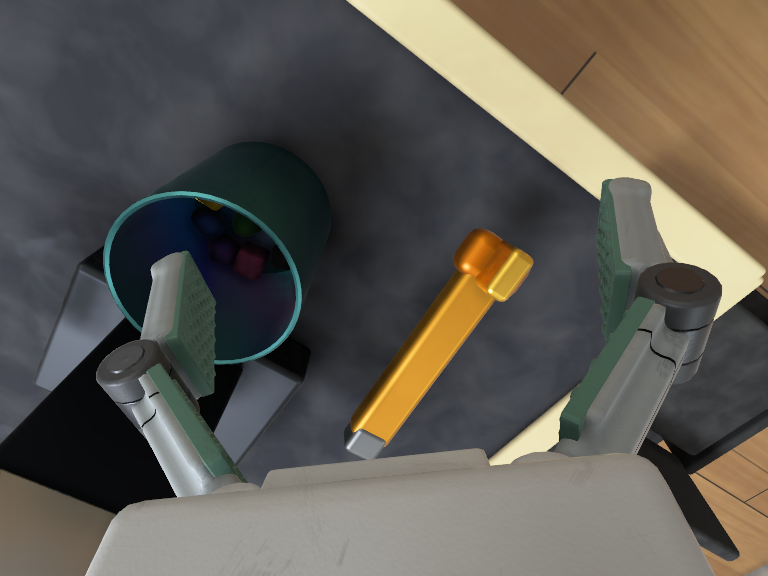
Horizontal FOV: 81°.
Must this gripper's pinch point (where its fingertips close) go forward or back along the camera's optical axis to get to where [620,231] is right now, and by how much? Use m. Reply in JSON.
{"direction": "back", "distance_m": 0.040}

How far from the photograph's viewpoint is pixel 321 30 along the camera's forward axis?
241 mm

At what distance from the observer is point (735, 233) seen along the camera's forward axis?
3.412 ft

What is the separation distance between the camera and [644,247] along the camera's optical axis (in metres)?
0.111

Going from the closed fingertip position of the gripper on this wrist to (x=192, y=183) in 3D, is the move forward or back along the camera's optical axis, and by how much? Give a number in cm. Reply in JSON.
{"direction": "forward", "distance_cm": 3.6}

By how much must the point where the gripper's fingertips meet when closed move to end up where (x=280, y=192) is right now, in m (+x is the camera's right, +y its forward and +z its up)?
(-0.053, 0.064, 0.032)

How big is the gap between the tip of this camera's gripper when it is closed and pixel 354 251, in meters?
0.149

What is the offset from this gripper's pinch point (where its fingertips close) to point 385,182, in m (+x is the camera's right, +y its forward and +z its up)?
(-0.001, 0.123, 0.051)

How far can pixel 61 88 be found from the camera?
26.0 centimetres

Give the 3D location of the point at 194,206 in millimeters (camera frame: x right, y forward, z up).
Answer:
(-121, 288, 52)

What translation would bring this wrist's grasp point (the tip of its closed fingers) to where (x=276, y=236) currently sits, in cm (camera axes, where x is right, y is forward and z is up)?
(-4.8, 3.5, 0.7)

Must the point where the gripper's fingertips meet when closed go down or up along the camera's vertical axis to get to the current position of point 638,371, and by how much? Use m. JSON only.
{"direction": "down", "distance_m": 0.031}

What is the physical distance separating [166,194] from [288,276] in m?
0.122

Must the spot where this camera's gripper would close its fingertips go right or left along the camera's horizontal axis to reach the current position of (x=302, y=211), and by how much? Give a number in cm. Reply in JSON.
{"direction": "left", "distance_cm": 4.4}

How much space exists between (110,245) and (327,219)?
0.119m

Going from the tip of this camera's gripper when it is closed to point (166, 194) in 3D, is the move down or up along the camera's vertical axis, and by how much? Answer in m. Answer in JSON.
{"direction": "up", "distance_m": 0.024}

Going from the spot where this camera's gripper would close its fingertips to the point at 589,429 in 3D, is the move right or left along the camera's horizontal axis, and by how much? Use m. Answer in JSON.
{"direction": "right", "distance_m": 0.034}

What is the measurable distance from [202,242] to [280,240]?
0.408 feet

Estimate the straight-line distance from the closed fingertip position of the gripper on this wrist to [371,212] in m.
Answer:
0.138

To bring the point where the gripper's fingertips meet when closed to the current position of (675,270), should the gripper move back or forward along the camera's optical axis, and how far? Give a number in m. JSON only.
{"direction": "back", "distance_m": 0.057}
